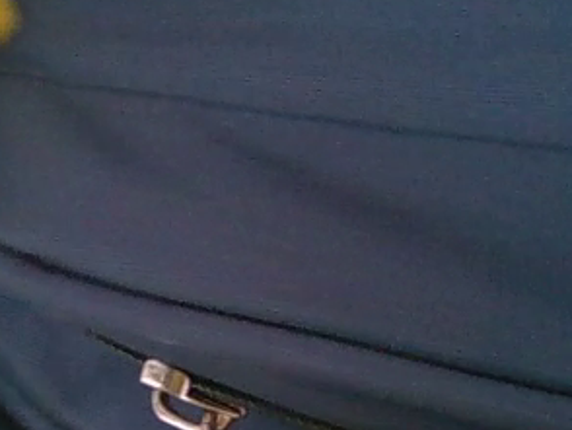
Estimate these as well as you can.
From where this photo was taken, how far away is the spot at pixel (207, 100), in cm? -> 13.4
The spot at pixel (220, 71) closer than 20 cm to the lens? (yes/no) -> Yes.
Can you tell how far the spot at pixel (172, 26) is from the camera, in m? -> 0.137
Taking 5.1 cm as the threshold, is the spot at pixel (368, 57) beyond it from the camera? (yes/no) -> Yes.
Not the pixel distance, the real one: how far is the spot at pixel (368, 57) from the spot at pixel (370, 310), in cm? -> 4.0
